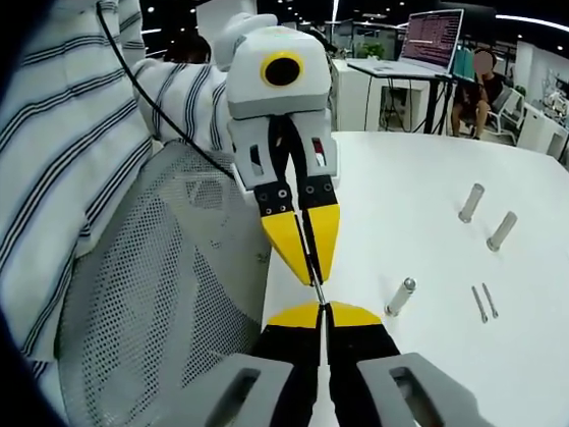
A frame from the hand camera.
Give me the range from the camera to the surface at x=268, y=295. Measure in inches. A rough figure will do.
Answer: 9 in
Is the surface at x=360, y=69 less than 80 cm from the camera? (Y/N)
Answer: Y
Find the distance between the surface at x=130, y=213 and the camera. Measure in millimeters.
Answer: 171 mm
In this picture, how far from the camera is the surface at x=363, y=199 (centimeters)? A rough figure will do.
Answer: 33 cm
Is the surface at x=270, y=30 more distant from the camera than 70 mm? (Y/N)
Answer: Y
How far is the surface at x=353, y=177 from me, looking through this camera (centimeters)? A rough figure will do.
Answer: 37 cm
